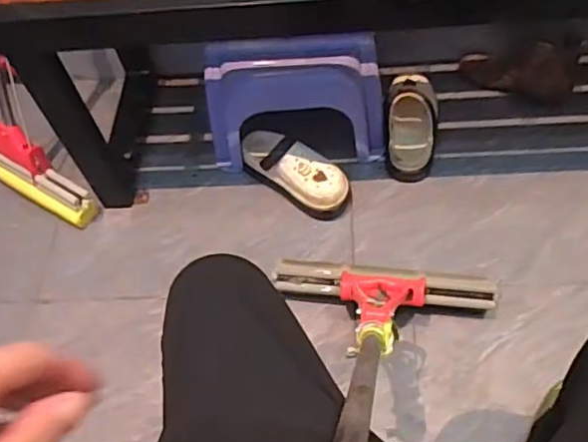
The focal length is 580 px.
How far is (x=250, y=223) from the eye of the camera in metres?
1.19

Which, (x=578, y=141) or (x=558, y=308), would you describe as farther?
(x=578, y=141)

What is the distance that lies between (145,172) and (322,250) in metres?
0.44

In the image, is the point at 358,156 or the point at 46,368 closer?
the point at 46,368

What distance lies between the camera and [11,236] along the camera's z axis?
1.17 meters

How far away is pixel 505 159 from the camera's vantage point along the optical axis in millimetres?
1249

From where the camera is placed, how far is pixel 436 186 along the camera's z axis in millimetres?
1198

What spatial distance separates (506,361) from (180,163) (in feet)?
2.60

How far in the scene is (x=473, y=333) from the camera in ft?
3.28

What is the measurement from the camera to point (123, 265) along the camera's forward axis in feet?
3.74

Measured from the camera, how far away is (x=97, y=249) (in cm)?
115.7

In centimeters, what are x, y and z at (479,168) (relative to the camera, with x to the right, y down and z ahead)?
(39.1, -10.9, 122.7)

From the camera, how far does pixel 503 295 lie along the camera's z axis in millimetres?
1037

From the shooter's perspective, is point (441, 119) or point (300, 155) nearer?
point (300, 155)

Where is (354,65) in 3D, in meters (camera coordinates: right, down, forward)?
(0.115, -0.292, 1.128)

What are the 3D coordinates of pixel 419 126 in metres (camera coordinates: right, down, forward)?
(0.262, -0.196, 1.230)

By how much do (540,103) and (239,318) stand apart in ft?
3.65

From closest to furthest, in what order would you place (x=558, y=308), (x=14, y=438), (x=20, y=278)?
1. (x=14, y=438)
2. (x=558, y=308)
3. (x=20, y=278)

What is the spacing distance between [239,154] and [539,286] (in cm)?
63.3

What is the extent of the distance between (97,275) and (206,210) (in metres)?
0.25

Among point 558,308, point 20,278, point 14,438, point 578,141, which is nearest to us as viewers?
point 14,438

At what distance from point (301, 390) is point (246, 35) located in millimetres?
890

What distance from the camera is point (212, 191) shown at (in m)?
1.22
